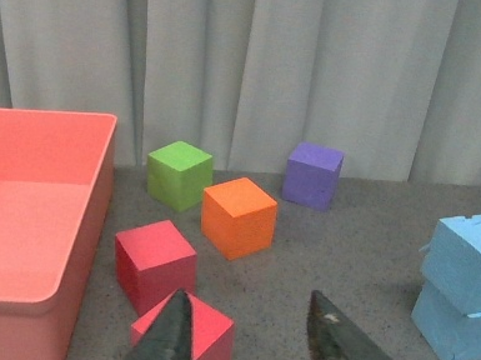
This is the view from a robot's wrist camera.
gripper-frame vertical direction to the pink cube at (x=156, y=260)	down
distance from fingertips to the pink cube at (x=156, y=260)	36 cm
